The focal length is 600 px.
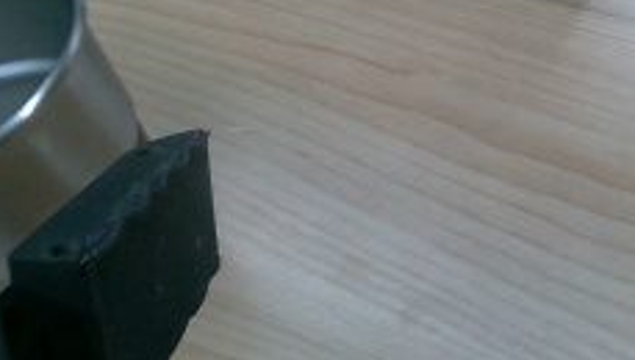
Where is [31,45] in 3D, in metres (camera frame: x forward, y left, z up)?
(0.180, 0.080, 0.039)

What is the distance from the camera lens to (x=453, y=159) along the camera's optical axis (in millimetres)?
198

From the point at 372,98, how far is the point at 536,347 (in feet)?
0.332

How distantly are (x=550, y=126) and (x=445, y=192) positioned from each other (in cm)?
4.5

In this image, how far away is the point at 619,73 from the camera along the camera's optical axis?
0.206m

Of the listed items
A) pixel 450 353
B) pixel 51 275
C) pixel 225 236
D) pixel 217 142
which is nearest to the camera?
pixel 51 275

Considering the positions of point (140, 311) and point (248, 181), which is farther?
point (248, 181)

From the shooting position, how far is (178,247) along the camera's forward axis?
0.086m

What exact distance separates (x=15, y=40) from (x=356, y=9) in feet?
0.401

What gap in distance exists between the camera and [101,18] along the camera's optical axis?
26.0 cm

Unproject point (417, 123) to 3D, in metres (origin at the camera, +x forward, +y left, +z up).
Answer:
(0.208, -0.035, 0.020)

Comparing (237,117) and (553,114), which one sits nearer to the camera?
(553,114)

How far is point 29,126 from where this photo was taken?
121mm

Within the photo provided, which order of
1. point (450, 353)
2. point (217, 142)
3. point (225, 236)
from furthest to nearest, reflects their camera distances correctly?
point (217, 142) > point (225, 236) > point (450, 353)

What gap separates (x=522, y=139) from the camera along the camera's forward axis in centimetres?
19.8

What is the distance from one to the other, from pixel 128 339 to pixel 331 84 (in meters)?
0.160

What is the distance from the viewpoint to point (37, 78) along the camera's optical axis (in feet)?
0.621

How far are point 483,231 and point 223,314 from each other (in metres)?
0.081

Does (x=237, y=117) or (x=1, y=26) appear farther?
(x=237, y=117)

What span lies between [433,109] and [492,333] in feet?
0.264

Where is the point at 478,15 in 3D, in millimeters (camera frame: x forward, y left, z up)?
(231, -64, 66)

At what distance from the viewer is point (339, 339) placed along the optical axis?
0.174 meters

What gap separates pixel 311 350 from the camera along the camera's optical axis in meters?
0.173
